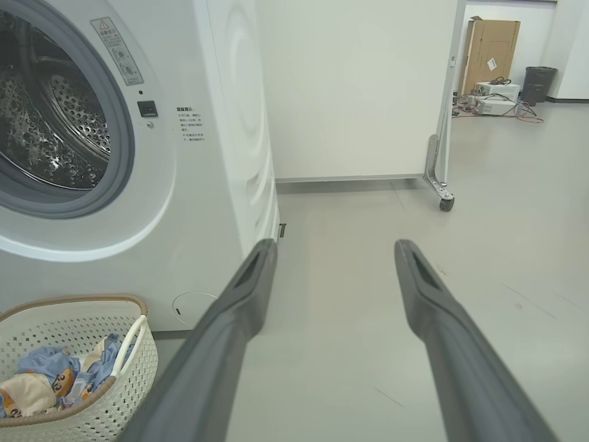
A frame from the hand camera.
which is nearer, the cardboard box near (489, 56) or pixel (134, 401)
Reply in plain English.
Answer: I'd say pixel (134, 401).
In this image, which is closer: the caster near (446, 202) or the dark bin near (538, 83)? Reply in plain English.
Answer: Going with the caster.
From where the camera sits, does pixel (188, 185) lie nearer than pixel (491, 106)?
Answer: yes
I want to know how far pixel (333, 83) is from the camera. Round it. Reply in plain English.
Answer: That's 1.00 meters.
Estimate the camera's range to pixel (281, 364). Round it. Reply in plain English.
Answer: Pixel (281, 364) sits about 0.57 meters away.
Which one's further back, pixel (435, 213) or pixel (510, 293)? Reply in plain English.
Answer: The more distant is pixel (435, 213).
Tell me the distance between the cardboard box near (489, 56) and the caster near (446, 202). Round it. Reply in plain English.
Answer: Looks like 2.59 meters.
